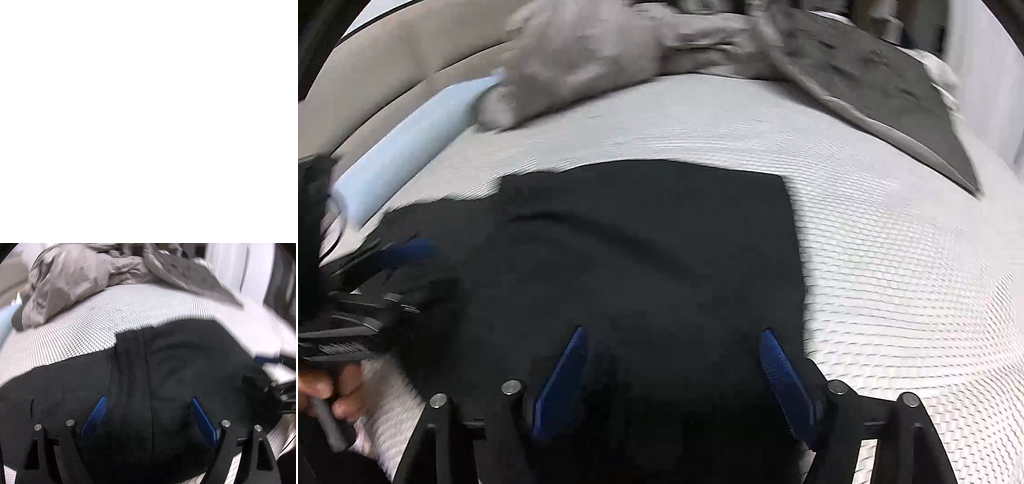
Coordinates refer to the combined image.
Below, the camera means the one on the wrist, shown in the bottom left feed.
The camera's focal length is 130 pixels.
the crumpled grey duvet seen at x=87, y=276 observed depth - 37 cm.
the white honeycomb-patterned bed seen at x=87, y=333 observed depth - 31 cm.
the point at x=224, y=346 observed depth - 22 cm.
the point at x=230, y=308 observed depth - 46 cm.
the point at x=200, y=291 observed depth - 51 cm.
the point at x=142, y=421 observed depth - 13 cm.
